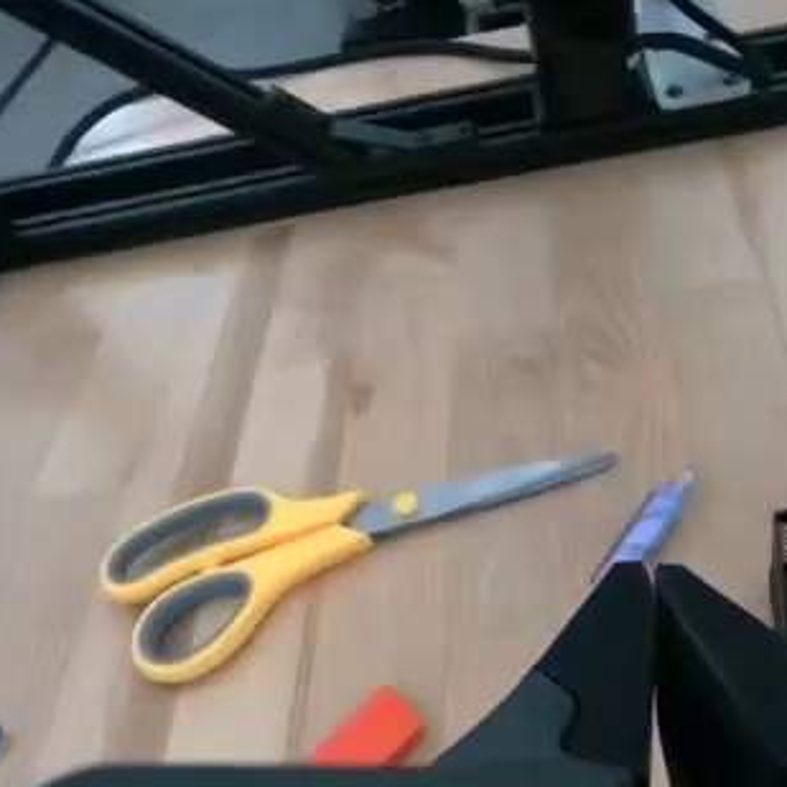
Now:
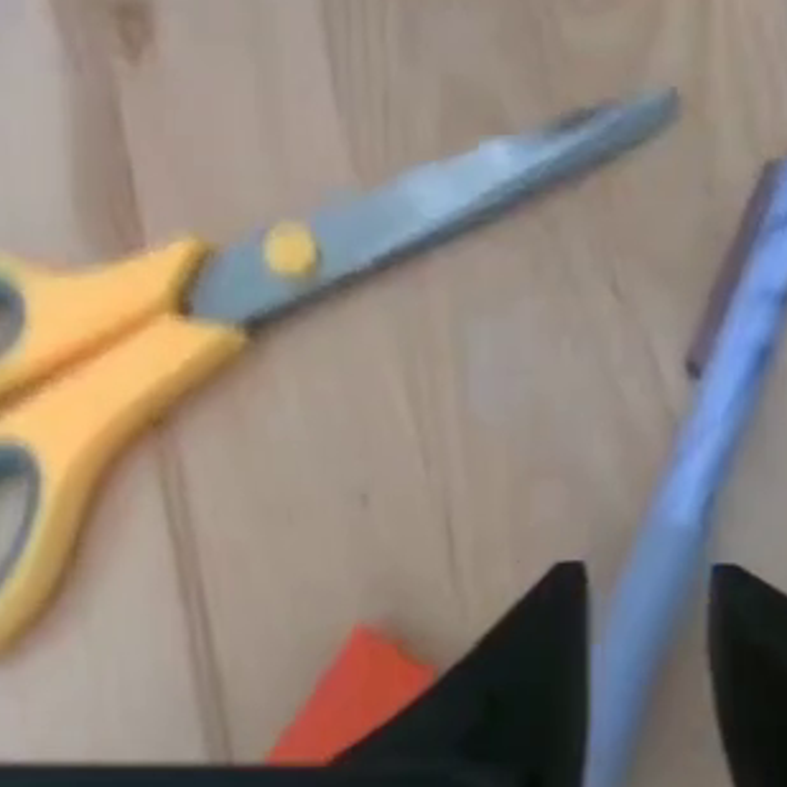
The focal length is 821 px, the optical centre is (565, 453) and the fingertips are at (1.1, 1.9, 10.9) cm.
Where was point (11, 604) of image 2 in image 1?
[216, 652]
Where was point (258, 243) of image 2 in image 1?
[392, 498]
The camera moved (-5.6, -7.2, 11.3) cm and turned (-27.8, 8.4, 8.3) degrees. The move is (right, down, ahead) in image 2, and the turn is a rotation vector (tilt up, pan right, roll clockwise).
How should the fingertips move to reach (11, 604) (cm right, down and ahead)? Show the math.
Same point in image 1: (216, 652)
Lens distortion: small
Without the rotation = (216, 652) rotated by (27.8, -8.4, -8.3) degrees = (73, 308)
Disparity in y = 308 - 604 = -296 px
Pixels from centre = 308 - 453 = -145 px
Depth = (focal length * move down - pixels from centre * move ahead) / disparity = (821 * (-7.2) - (-145) * 11.3) / (-296) = (-5911.2 - (-1638.5)) / (-296) = -4272.7 / (-296) = 14.4 cm
Right of the camera = (x - centre x) * depth / focal length = (11 - 565) * 14.4 / 821 = -9.7 cm
Down from the camera = (y - centre y) * depth / focal length = (604 - 453) * 14.4 / 821 = 2.6 cm
From the fingertips = (right, down, depth) - fingertips = (-9.7, 2.6, 14.4) - (1.1, 1.9, 10.9) = (-10.8, 0.7, 3.5) cm
Between the fingers? no
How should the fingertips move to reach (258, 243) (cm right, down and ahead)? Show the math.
Same point in image 1: (392, 498)
Lens distortion: small
Without the rotation = (392, 498) rotated by (27.8, -8.4, -8.3) degrees = (214, 109)
Disparity in y = 109 - 243 = -134 px
Pixels from centre = 109 - 453 = -344 px
Depth = (focal length * move down - pixels from centre * move ahead) / disparity = (821 * (-7.2) - (-344) * 11.3) / (-134) = (-5911.2 - (-3887.2)) / (-134) = -2024 / (-134) = 15.1 cm
Right of the camera = (x - centre x) * depth / focal length = (258 - 565) * 15.1 / 821 = -5.6 cm
Down from the camera = (y - centre y) * depth / focal length = (243 - 453) * 15.1 / 821 = -3.9 cm
From the fingertips = (right, down, depth) - fingertips = (-5.6, -3.9, 15.1) - (1.1, 1.9, 10.9) = (-6.7, -5.8, 4.2) cm
Between the fingers? no
